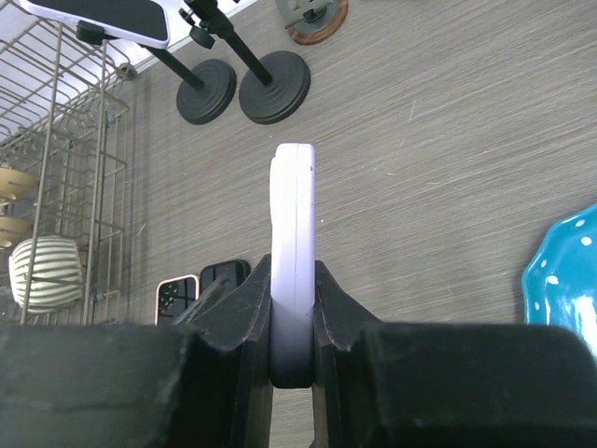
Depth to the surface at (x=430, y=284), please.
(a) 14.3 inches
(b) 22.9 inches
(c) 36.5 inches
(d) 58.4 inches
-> a
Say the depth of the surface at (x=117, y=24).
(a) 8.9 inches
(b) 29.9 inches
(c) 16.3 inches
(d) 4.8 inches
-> c
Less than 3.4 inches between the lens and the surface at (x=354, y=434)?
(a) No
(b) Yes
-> b
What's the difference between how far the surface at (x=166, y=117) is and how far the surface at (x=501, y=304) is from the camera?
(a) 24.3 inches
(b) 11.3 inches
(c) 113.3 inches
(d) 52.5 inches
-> b
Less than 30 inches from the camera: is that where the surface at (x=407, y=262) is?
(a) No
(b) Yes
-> b
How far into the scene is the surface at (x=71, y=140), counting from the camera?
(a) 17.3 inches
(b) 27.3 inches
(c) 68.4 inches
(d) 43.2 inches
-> b
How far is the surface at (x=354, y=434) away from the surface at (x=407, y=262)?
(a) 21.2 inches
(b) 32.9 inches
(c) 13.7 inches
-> c
